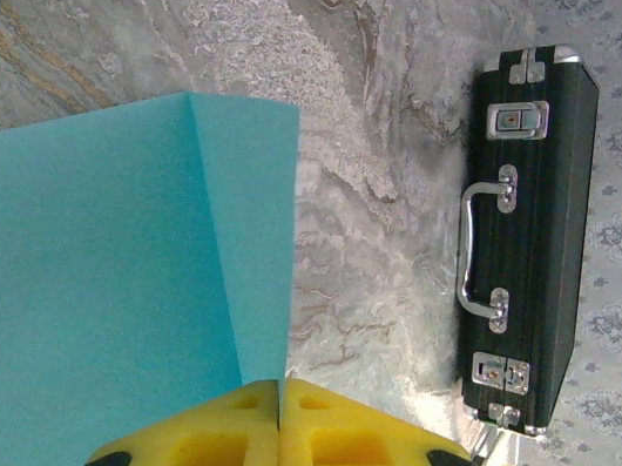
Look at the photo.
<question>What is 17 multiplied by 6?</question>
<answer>17 multiplied by 6 is 102.</answer>
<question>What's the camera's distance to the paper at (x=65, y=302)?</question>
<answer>around 4.7 in</answer>
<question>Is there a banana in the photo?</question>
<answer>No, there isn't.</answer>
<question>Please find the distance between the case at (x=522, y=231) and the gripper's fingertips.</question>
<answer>around 12.2 in</answer>
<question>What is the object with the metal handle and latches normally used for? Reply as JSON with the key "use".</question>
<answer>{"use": "storing and carrying things"}</answer>
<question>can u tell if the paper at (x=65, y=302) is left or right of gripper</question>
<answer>left</answer>
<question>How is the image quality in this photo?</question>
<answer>The picture is a little grainy, but the main objects are clear enough to make out.</answer>
